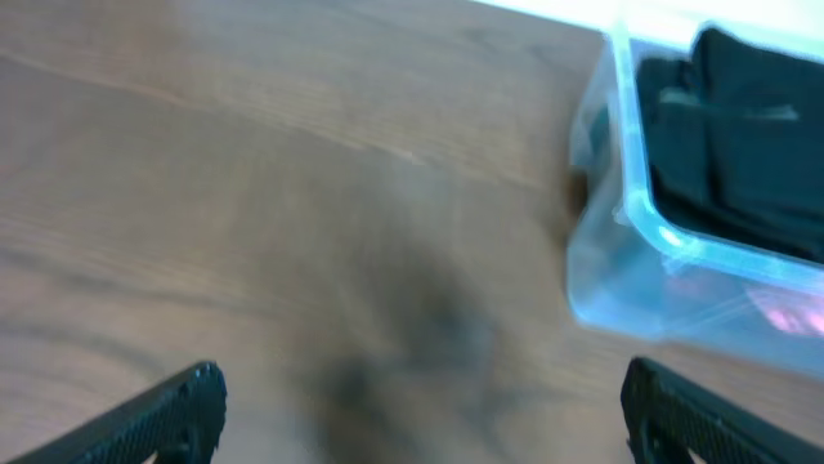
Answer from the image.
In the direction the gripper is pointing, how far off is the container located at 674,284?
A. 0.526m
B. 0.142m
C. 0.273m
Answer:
B. 0.142m
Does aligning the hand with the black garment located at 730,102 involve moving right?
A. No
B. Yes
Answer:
B. Yes
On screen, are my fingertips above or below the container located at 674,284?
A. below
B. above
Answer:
A. below
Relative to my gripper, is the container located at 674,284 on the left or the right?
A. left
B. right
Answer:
B. right
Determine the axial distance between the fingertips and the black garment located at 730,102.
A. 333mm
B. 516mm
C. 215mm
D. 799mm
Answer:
C. 215mm
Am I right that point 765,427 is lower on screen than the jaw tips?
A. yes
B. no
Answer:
A. yes
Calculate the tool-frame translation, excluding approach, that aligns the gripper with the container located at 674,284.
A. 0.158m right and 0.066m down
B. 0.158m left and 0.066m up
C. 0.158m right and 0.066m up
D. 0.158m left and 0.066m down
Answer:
A. 0.158m right and 0.066m down
